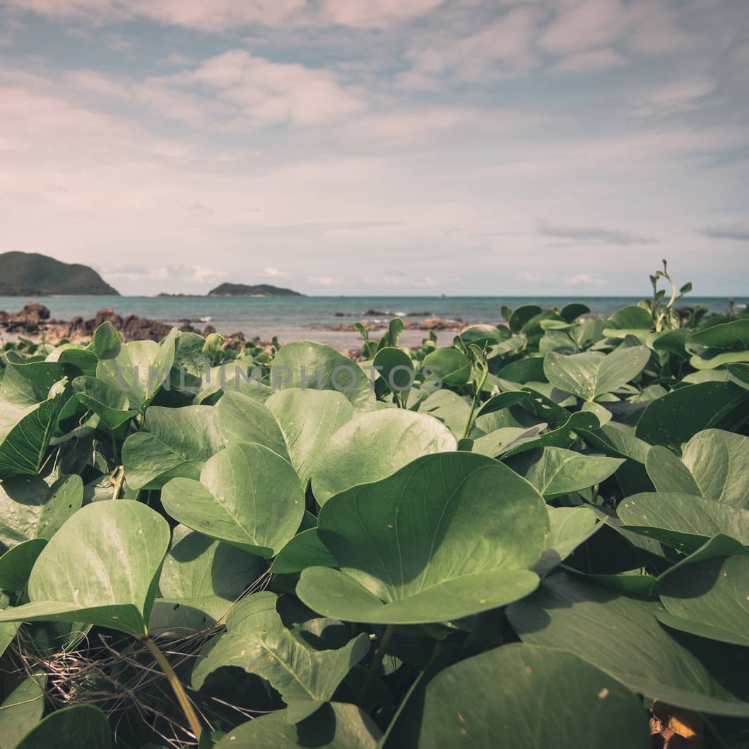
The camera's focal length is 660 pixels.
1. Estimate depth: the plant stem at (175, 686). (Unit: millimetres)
204 millimetres
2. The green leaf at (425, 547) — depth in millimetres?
203 millimetres
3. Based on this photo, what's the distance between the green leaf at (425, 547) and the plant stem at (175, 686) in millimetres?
88 millimetres
